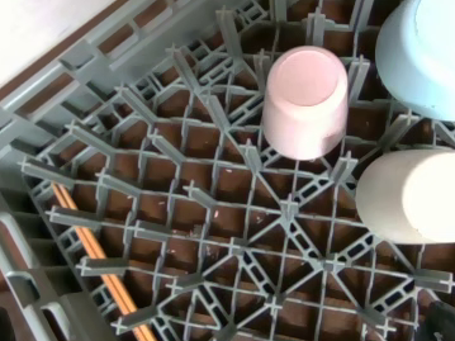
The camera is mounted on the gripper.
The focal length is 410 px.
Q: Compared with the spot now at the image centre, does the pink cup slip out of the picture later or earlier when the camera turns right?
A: later
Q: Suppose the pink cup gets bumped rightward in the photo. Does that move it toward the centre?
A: no
